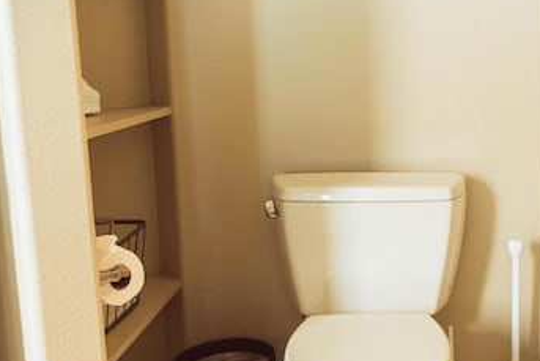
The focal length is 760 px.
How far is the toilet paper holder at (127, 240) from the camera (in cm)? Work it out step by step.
Endpoints: (101, 218), (110, 331)
Actual size: about 27.9 cm
Size in the image = sqrt((110 - 101)^2 + (331 - 218)^2) = 113 px
Depth = focal length * actual size / size in the image = 760 * 27.9 / 113 = 187.6 cm
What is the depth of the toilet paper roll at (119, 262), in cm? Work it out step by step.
Endpoints: (114, 236), (114, 307)
Actual size: about 14.2 cm
Size in the image = 307 - 236 = 71 px
Depth = focal length * actual size / size in the image = 760 * 14.2 / 71 = 152.0 cm
